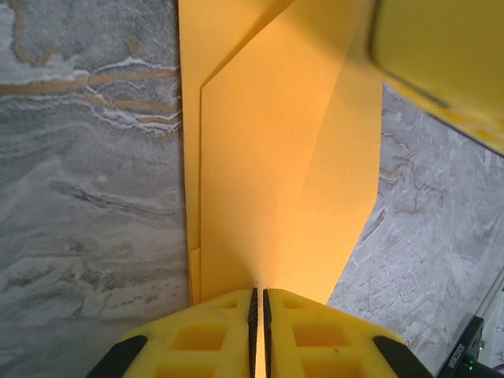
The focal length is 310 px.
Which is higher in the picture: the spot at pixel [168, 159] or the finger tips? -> The spot at pixel [168, 159] is higher in the picture.
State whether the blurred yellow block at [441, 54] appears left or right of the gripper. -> Right, that's it.
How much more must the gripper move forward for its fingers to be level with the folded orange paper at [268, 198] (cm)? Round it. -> 2 centimeters in the pointing direction.
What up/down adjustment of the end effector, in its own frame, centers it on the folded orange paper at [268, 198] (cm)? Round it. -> It's 3 centimeters up.
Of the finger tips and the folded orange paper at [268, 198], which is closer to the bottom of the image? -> The finger tips are nearer the bottom of the image than the folded orange paper at [268, 198].
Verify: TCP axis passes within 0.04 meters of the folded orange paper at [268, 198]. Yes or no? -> yes
